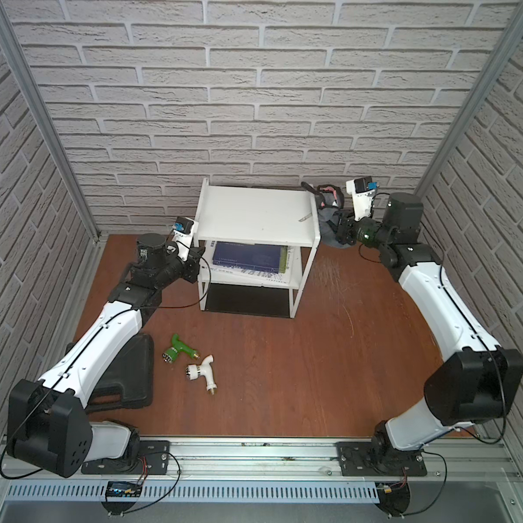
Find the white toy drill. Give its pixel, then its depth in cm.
(193, 371), 85.9 cm
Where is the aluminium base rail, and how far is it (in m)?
(237, 461), 0.761 m
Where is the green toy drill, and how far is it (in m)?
(178, 346), 0.923 m
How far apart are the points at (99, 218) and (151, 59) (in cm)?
61.7
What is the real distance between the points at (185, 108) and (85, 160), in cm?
38.2
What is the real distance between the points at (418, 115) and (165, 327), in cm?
97.3
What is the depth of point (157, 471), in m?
0.737
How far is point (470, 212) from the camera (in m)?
0.885
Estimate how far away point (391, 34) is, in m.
0.757
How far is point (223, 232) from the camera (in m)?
0.755
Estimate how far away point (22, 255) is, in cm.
82.9
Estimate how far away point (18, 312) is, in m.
0.826
